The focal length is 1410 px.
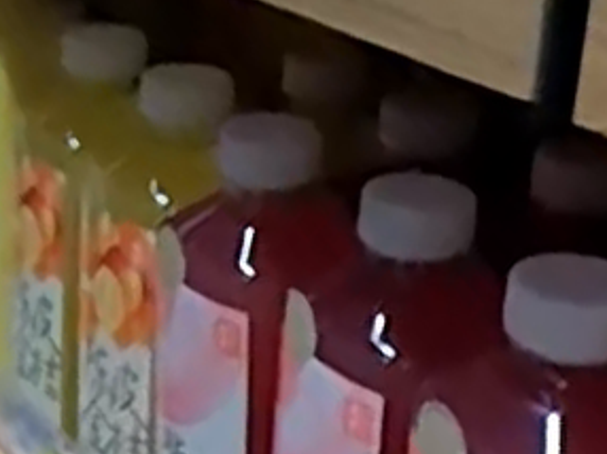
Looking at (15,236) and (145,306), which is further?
(15,236)

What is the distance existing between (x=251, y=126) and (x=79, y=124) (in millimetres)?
135

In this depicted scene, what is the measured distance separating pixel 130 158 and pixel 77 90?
0.052 metres

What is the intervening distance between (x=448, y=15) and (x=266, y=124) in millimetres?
180

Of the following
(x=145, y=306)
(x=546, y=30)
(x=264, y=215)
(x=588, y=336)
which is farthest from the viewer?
(x=145, y=306)

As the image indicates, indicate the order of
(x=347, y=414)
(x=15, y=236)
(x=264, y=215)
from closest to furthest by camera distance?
(x=347, y=414), (x=264, y=215), (x=15, y=236)

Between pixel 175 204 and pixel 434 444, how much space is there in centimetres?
19.2

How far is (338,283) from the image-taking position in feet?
1.630

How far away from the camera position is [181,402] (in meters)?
0.566

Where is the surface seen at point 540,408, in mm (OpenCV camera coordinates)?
(69, 53, 420)

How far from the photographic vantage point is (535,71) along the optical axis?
35.2cm

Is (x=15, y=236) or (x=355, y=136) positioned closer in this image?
(x=355, y=136)

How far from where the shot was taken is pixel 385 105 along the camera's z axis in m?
0.584

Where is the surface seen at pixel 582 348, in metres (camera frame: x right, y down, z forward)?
(0.082, 0.036, 0.423)

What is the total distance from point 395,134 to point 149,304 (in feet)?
0.406

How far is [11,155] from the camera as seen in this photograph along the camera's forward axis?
69.5 centimetres

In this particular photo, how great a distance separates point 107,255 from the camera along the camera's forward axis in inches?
23.71

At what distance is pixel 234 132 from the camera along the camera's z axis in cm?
54.3

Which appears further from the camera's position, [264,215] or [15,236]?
[15,236]

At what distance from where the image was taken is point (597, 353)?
42.3 cm

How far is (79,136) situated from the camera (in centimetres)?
64.2

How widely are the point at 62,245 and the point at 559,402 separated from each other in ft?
0.985

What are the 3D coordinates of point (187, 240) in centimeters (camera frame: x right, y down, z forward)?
(-4.5, 0.5, 54.7)
